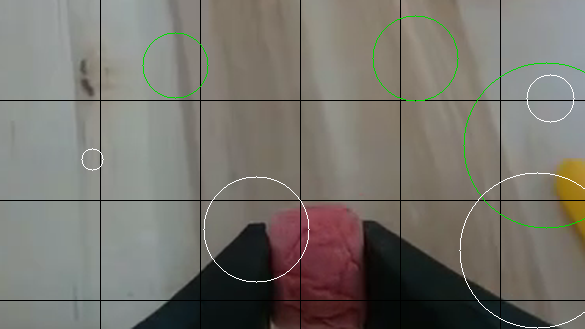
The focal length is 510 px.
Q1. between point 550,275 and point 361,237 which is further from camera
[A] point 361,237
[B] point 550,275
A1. B

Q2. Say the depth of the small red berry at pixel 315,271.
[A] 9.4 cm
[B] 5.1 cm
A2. A

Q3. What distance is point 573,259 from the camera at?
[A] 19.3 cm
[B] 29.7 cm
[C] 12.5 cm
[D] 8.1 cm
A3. C

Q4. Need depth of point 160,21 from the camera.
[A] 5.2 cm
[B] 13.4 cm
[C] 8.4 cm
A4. B

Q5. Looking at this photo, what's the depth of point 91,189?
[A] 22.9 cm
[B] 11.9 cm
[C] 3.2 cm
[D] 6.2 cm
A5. B

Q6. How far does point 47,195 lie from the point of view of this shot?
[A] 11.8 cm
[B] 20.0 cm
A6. A

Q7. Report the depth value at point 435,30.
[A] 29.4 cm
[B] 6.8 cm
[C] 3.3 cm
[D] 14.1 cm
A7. D

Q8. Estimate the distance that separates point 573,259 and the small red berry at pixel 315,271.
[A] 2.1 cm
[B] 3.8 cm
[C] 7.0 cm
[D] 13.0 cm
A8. C

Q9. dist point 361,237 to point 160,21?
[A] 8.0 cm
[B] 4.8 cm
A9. A

